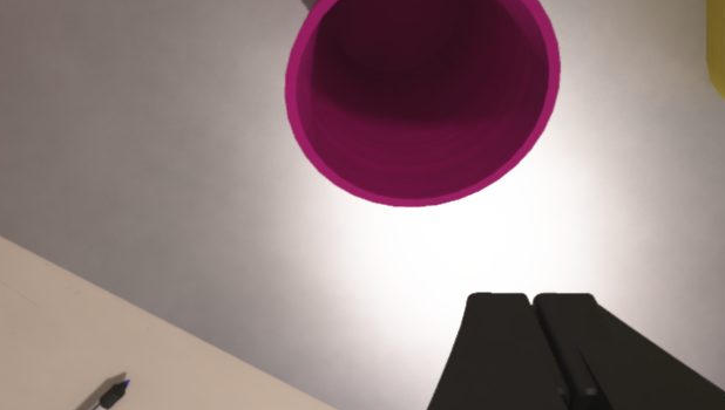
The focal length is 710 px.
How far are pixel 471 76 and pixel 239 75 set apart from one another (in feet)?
0.283

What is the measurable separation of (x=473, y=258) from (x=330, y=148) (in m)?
0.130

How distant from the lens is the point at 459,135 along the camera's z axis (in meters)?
0.225

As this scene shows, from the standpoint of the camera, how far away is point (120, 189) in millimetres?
287

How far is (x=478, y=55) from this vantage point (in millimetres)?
236

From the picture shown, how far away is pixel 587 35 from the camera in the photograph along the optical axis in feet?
0.872

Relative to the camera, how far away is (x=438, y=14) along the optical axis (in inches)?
9.98

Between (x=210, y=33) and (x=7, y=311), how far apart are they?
167mm

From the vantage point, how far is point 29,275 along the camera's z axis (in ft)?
1.012

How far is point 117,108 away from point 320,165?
0.109m

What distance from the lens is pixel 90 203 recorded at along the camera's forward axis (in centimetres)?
29.0

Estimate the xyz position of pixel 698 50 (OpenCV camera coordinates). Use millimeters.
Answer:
(124, -57, 272)

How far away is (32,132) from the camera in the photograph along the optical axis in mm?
271

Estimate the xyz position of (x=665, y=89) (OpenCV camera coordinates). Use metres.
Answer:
(0.115, -0.044, 0.280)
